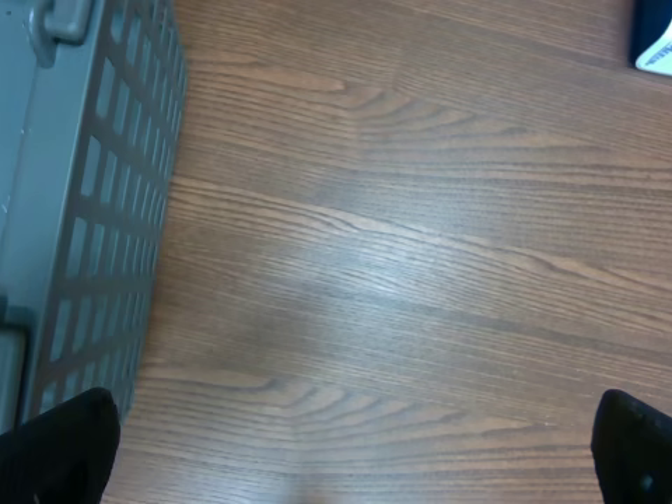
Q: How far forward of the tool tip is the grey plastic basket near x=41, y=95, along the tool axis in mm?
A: 109 mm
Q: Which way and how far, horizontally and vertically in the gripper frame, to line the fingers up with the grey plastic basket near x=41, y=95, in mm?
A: 117 mm to the left, 51 mm up
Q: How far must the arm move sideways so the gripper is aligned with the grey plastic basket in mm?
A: 117 mm to the left
